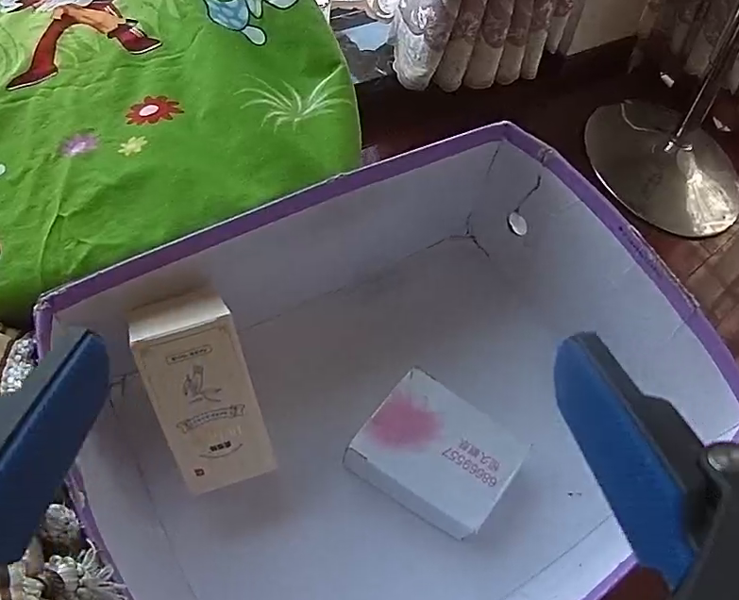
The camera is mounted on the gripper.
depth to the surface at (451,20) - 0.986 m
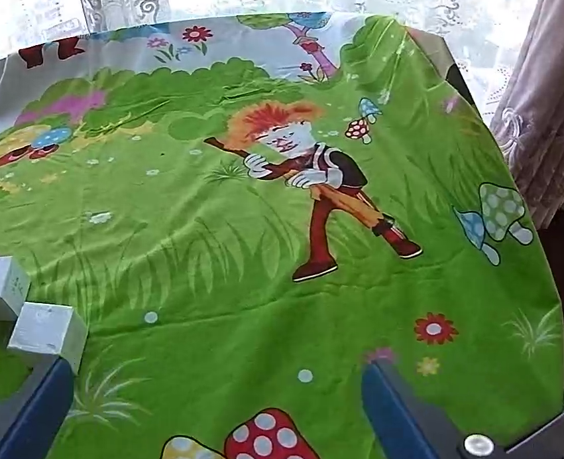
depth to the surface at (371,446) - 0.232 m
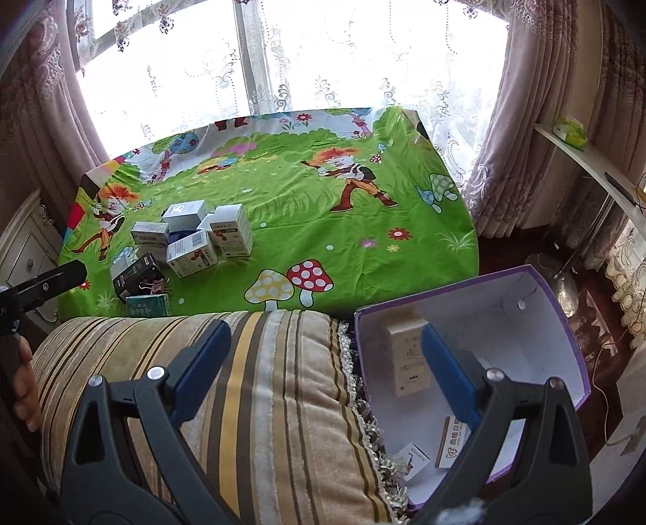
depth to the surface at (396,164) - 0.472 m
